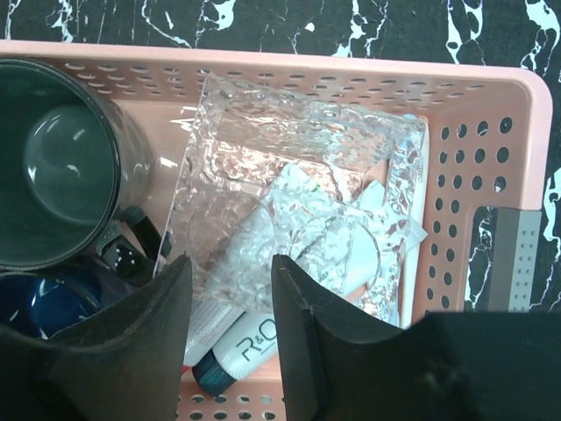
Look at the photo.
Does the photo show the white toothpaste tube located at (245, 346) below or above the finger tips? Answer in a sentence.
In the photo, the white toothpaste tube located at (245, 346) is below the finger tips.
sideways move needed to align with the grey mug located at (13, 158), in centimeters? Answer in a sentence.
Taken left-right from the claw, the grey mug located at (13, 158) is located 12.1 cm to the left.
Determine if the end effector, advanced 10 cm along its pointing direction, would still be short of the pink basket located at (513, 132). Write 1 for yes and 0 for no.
0
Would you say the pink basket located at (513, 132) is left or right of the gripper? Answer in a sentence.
Aligning the TCP with the pink basket located at (513, 132) requires a shift to the right.
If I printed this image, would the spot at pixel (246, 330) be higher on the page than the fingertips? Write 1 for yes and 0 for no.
0.
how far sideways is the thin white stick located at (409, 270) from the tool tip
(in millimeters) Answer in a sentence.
The lateral offset of the thin white stick located at (409, 270) from the gripper fingertips is 125 mm to the right.
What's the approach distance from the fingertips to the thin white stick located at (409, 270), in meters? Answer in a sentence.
Along the tool axis, the thin white stick located at (409, 270) sits beyond the tool tip by 0.050 m.
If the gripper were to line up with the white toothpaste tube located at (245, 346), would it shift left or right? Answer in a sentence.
The lateral correction needed for the white toothpaste tube located at (245, 346) is to the right.
